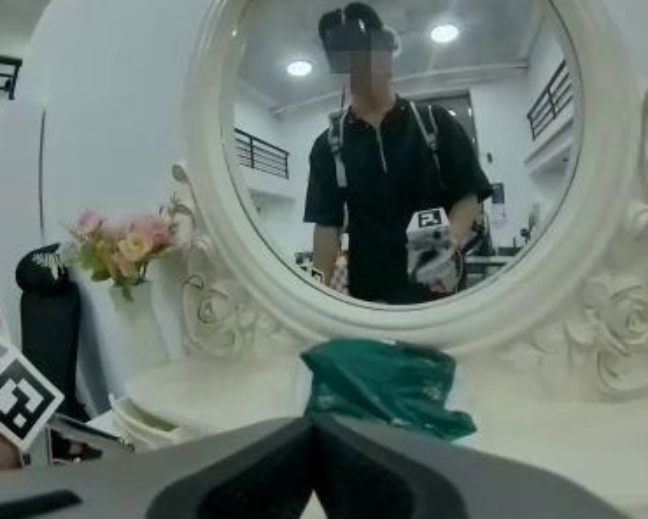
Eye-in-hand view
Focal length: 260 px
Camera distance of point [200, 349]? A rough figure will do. 16 inches
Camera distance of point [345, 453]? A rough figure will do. 3 inches
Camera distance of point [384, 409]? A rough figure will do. 7 inches
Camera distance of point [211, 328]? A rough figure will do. 15 inches
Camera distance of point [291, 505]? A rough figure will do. 3 inches
